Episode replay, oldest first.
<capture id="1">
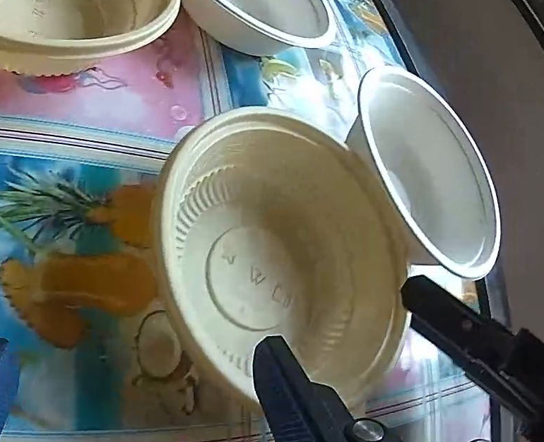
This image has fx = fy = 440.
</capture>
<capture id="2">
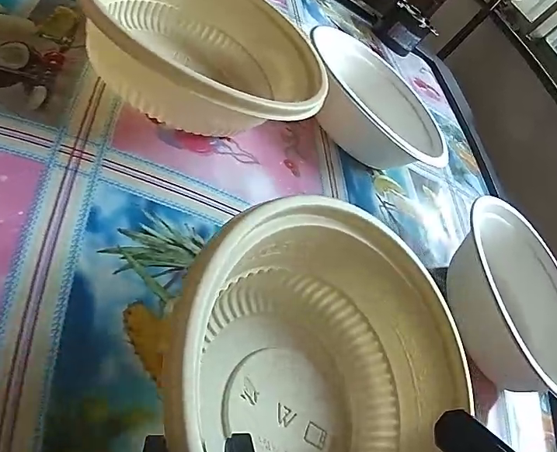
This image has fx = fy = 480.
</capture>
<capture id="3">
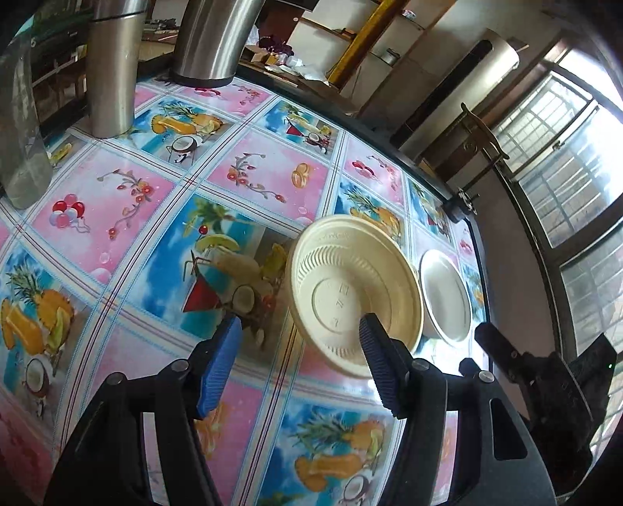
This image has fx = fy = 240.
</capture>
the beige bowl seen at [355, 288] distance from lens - 24.1 cm
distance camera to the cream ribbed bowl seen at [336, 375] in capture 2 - 20.1 cm
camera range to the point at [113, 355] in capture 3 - 12.5 cm
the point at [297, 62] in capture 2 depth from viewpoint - 27.5 cm
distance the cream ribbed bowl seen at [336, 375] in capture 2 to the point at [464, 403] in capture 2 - 5.9 cm
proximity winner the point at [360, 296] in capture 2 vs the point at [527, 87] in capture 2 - the point at [360, 296] in capture 2
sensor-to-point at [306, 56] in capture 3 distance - 158.8 cm
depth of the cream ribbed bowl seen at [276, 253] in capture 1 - 23.8 cm
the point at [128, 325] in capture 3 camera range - 14.0 cm
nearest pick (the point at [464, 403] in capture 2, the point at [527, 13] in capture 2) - the point at [464, 403] in capture 2
